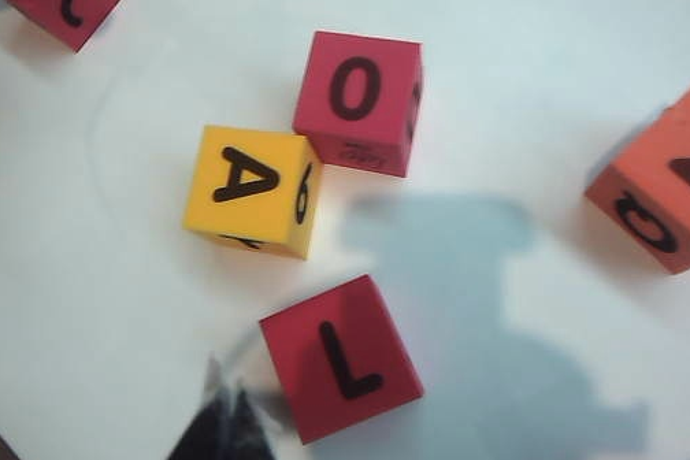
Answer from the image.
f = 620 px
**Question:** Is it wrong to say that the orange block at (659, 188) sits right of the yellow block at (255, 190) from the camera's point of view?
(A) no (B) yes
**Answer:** A

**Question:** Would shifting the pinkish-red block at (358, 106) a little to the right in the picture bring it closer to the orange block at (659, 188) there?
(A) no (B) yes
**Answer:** B

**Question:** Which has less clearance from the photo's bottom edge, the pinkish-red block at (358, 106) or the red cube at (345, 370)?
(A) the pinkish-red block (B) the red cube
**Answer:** B

